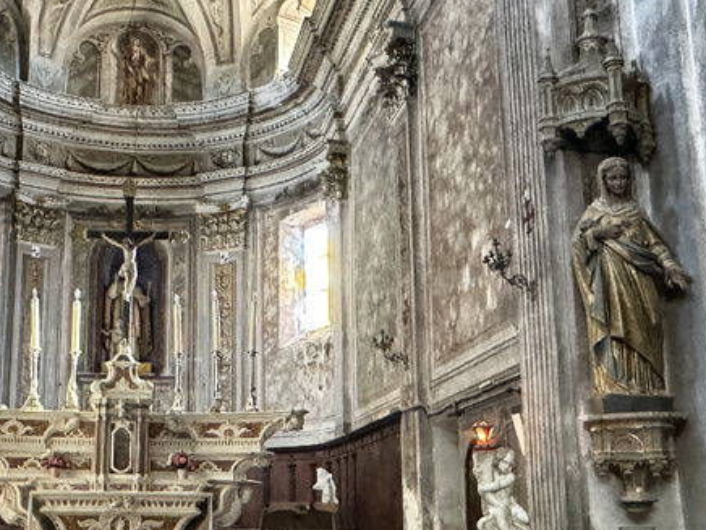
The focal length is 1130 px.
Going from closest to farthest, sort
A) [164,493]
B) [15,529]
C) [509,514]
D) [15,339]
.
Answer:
[509,514] < [164,493] < [15,529] < [15,339]

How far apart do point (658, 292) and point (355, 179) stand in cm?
1064

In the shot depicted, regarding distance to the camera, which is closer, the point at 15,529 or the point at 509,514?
the point at 509,514

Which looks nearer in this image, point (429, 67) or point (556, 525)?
point (556, 525)

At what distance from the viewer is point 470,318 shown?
12.4 meters

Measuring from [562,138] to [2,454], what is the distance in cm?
736

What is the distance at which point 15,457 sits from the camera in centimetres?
1273

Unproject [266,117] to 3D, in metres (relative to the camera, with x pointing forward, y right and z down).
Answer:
(22.13, -1.71, -2.89)

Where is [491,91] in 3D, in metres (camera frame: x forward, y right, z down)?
(11.76, 1.38, -1.76)

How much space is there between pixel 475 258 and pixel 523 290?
2.28 m

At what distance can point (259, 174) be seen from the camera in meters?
22.1

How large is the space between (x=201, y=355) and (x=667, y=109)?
1435 centimetres

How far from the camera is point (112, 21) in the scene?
23677mm

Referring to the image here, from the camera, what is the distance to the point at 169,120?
22.9 meters

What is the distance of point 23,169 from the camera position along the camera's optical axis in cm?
2106

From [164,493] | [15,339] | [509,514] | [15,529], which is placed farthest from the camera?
[15,339]

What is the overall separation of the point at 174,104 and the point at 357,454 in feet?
30.9

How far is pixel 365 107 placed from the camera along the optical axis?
58.7ft

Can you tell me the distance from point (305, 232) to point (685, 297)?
13430 millimetres

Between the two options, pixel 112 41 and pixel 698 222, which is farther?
pixel 112 41

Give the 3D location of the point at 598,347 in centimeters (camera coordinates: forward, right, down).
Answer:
(864, 178, 61)

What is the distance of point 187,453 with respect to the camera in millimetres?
13287

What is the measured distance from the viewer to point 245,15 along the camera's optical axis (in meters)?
23.2
